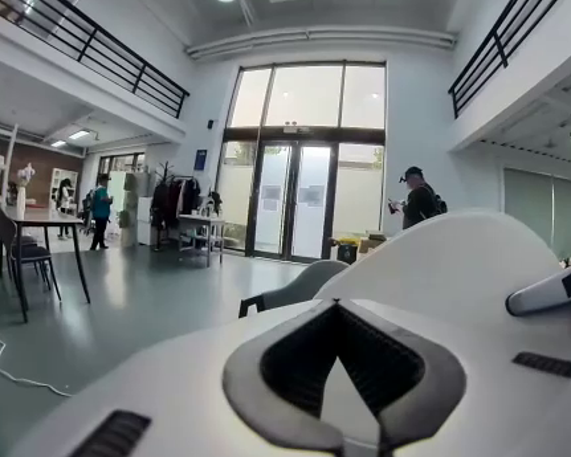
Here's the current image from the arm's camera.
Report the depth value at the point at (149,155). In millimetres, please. 4723
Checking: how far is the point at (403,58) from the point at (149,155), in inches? 252.5
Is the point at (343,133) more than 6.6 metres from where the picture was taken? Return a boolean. false
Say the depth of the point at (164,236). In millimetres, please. 4046
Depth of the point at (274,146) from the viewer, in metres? 3.937
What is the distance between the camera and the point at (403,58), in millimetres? 2702
